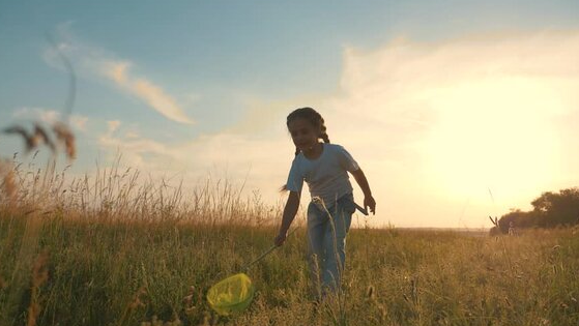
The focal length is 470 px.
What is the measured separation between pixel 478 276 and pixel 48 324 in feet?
12.9

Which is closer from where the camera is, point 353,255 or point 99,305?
point 99,305

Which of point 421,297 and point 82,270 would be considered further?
point 82,270

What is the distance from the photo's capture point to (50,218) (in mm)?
5725

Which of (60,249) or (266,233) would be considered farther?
(266,233)

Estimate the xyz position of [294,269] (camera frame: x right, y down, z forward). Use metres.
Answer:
(0.05, 1.12, 4.95)

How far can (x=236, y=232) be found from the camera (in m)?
7.73

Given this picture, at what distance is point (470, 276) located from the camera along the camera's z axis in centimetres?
459

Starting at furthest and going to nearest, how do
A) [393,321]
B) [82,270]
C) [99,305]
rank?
1. [82,270]
2. [99,305]
3. [393,321]

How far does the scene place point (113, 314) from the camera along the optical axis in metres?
3.10

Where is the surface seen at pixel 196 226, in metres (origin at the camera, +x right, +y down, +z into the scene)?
(-1.53, 1.04, 7.72)

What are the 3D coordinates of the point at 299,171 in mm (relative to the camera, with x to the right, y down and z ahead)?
(99, 79, 4466)

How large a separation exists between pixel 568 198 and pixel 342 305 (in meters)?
25.8

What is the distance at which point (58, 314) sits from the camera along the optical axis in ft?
10.1

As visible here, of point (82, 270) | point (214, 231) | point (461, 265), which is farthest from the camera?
point (214, 231)

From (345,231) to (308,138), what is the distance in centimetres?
91

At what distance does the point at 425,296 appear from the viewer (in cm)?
353

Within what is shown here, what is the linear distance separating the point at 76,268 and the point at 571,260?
511 centimetres

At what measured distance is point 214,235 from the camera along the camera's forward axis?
7.25 metres

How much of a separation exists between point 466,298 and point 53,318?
278 centimetres

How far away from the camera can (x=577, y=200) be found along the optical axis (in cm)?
2399

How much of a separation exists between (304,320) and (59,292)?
169cm

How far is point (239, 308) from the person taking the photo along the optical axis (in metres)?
3.25
